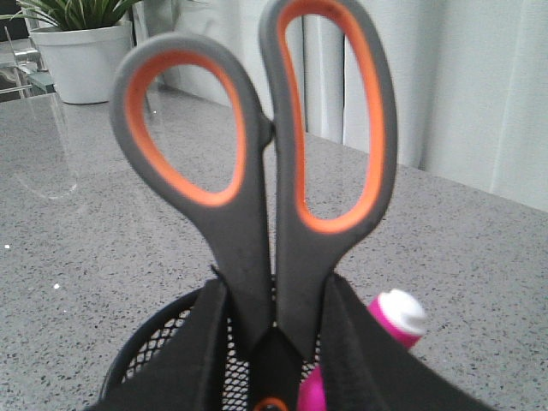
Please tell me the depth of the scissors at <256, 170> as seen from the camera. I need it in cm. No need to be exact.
10 cm.
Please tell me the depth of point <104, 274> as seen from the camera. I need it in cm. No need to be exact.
32 cm.
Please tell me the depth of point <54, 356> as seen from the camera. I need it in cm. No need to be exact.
25 cm.
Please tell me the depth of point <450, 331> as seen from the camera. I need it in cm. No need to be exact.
26 cm.
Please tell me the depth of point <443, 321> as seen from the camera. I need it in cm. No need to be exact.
26 cm.
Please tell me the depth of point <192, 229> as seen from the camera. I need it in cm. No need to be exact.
38 cm.
